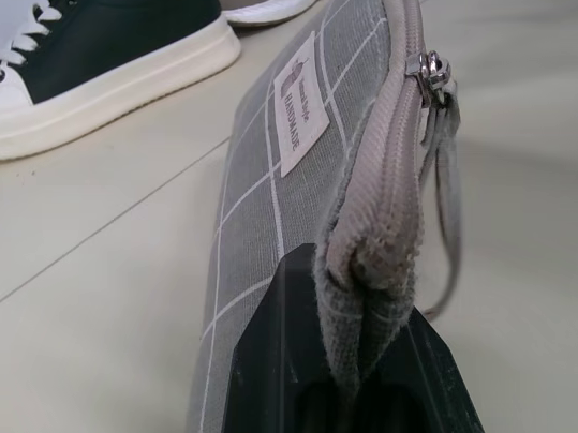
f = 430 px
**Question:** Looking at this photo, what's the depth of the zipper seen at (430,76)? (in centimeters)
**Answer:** About 9.5 cm

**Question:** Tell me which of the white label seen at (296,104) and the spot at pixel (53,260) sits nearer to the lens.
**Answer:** The white label seen at (296,104)

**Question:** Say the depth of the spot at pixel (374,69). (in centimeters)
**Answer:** About 11.1 cm

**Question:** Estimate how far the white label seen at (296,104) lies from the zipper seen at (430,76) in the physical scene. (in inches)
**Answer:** About 2.4 in

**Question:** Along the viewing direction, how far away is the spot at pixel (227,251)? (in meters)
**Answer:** About 0.151 m

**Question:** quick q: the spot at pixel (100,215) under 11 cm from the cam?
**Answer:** No

